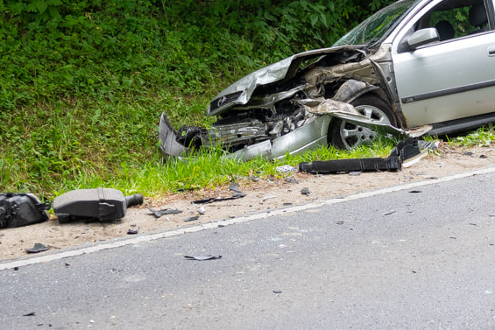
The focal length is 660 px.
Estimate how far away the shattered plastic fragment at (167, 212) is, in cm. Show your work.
Endpoints: (149, 212), (181, 212)
Physical size: about 24.7 cm
Apparent size = 181 - 149 = 32 px
Depth = focal length * physical size / apparent size = 660 * 24.7 / 32 = 509.4 cm
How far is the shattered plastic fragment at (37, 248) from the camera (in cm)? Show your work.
Endpoints: (26, 252), (49, 246)
Physical size: about 16.3 cm
Apparent size = sqrt((49 - 26)^2 + (252 - 246)^2) = 24 px
Depth = focal length * physical size / apparent size = 660 * 16.3 / 24 = 448.2 cm
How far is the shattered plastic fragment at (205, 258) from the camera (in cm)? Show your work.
Endpoints: (184, 258), (221, 258)
Physical size: about 23.0 cm
Apparent size = 221 - 184 = 37 px
Depth = focal length * physical size / apparent size = 660 * 23.0 / 37 = 410.3 cm
